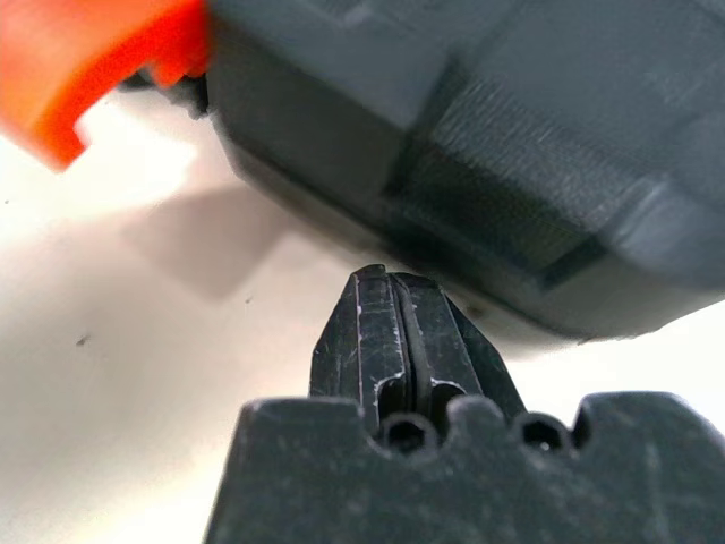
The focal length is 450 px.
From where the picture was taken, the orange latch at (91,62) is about 5.9 centimetres away.
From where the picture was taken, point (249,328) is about 11.0 centimetres away.
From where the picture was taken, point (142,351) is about 10.4 centimetres away.
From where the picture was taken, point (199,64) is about 7.3 centimetres away.
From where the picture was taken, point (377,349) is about 6.6 centimetres away.
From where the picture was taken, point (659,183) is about 6.2 centimetres away.
